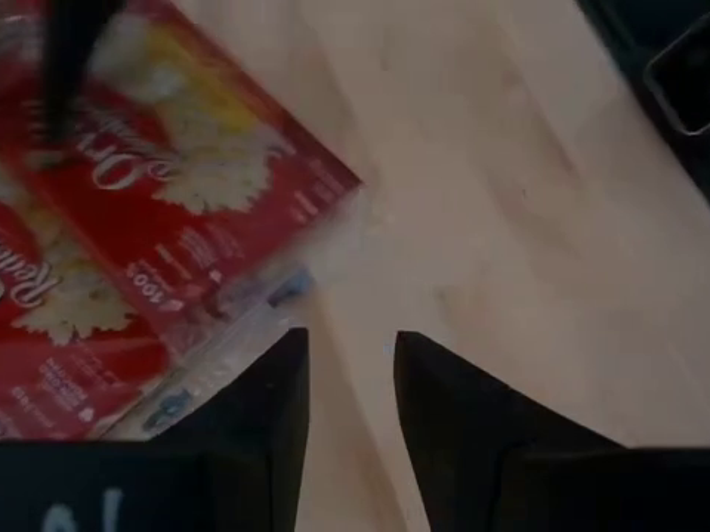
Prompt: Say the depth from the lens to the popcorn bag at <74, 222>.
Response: 15.5 cm

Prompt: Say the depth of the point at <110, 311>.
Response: 14.8 cm

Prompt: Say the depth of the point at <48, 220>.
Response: 15.4 cm

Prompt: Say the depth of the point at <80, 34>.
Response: 14.8 cm

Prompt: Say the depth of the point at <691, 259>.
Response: 22.9 cm

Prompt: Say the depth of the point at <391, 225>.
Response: 20.4 cm

